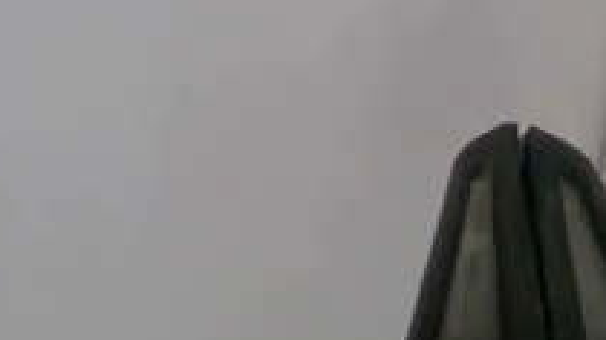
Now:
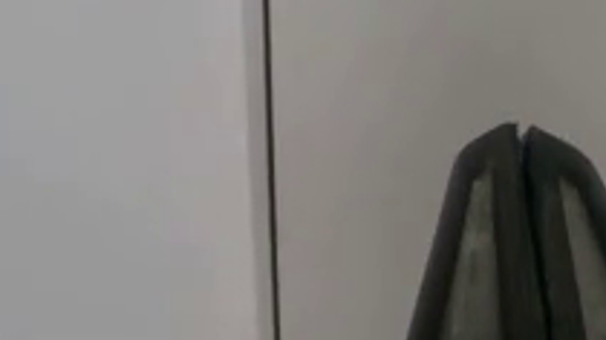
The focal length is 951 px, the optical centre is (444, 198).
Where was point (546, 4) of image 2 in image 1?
out of view
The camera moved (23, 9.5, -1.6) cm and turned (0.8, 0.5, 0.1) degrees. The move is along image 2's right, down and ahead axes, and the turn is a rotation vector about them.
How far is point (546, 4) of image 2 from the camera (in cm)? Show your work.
In image 1: out of view, so can't triangulate
Estimated depth ~ 42.1 cm
